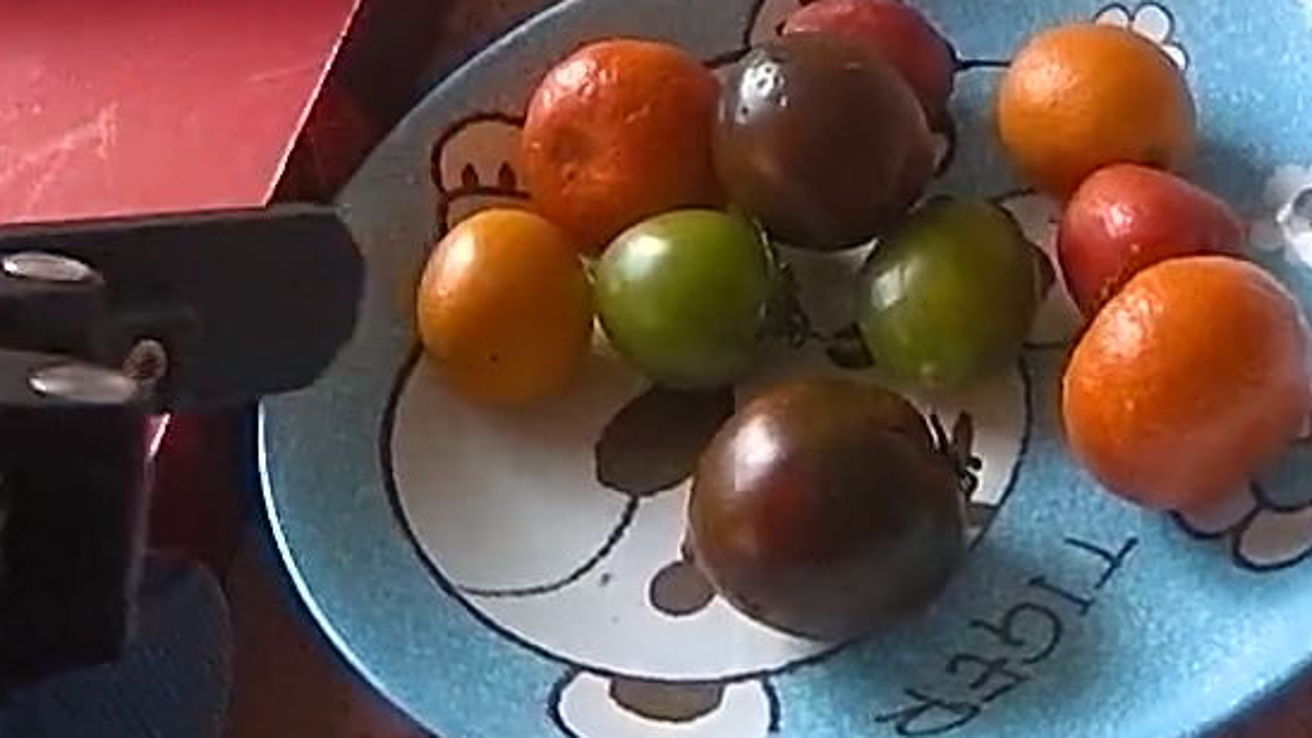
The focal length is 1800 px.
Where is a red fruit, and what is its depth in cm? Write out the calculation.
Pixel: (1138, 214)
Edges: (1056, 256), (1209, 194)
Size in pixels = sqrt((1209 - 1056)^2 + (256 - 194)^2) = 165 px
True size ≈ 2.7 cm
Distance from the camera = focal length * true size / size in pixels = 1800 * 2.7 / 165 = 29.5 cm
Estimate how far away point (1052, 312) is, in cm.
30.5
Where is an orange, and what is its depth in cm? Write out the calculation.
Pixel: (1191, 374)
Edges: (1093, 476), (1283, 286)
Size in pixels = sqrt((1283 - 1093)^2 + (476 - 286)^2) = 269 px
True size ≈ 3.9 cm
Distance from the camera = focal length * true size / size in pixels = 1800 * 3.9 / 269 = 26.1 cm
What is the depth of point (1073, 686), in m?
0.249
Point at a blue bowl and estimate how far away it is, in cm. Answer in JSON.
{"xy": [513, 581], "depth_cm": 28.1}
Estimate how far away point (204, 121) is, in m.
0.378
